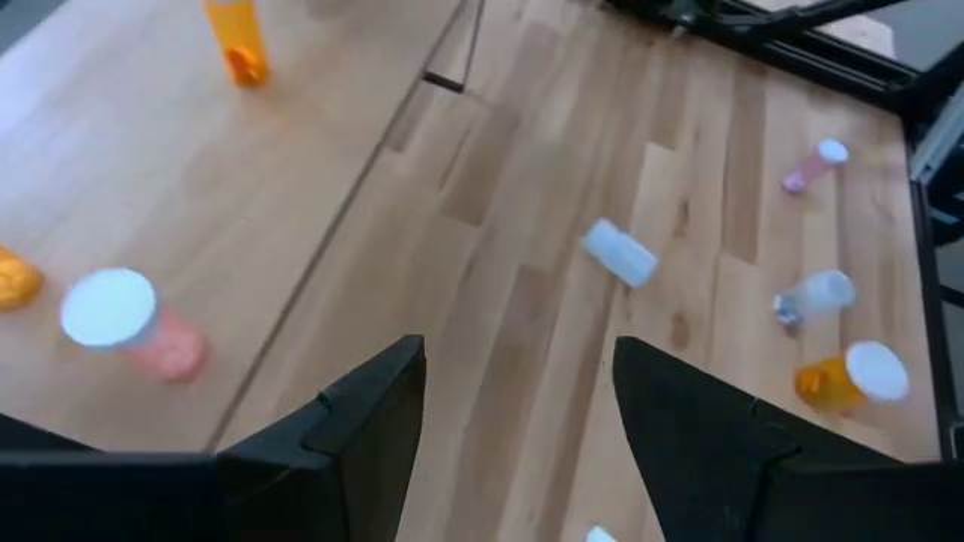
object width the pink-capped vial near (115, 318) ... 0.024 m
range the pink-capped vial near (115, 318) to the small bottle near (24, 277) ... 0.090 m
